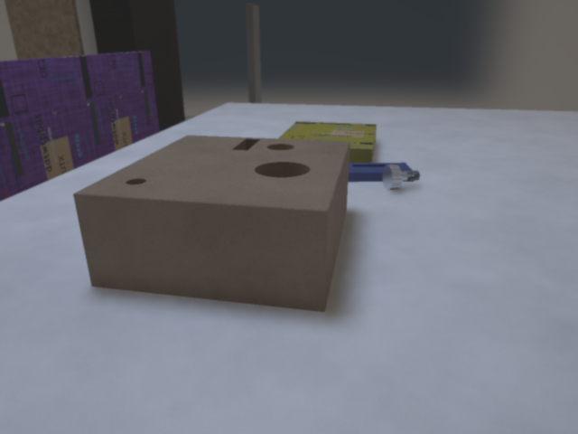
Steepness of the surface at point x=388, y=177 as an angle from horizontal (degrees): 89°
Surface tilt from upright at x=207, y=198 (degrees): 89°
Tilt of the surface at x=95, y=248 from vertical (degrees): 0°
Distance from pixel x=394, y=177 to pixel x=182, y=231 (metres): 0.24 m
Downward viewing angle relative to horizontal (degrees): 22°
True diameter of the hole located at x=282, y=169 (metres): 0.04 m
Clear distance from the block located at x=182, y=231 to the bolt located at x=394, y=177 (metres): 0.06 m
